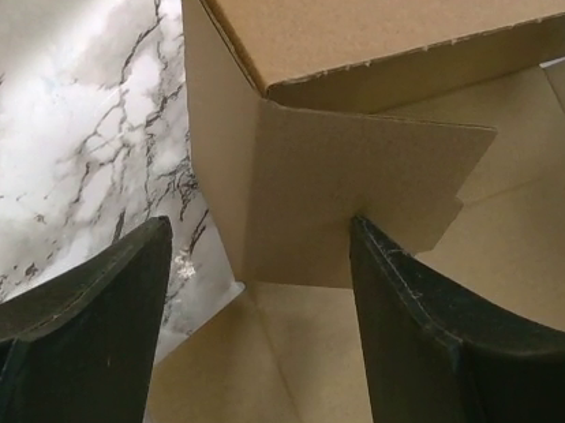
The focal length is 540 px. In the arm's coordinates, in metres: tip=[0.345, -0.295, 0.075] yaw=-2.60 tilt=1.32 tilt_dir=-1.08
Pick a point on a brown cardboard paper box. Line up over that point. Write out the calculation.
Brown cardboard paper box: pixel (374, 85)
Spot straight below the gripper: (259, 230)
Gap right in the picture ≈ 0.053 m
Gap up in the picture ≈ 0.078 m
Picture right, in the arm's axes = (cos(yaw), sin(yaw)) = (cos(-2.60), sin(-2.60)) = (-0.857, -0.516)
Picture up, in the arm's axes = (-sin(yaw), cos(yaw)) = (0.516, -0.857)
Move = gap right × picture right + gap up × picture up = 0.053 × (-0.857, -0.516) + 0.078 × (0.516, -0.857) = (-0.005, -0.094) m
Goal = tip + move = (0.345, -0.295) + (-0.005, -0.094) = (0.340, -0.389) m
Distance to move = √((-0.005)² + (-0.094)²) = 0.094 m
Lined up already (within 0.02 m)? 0.094 ≥ 0.02, so no
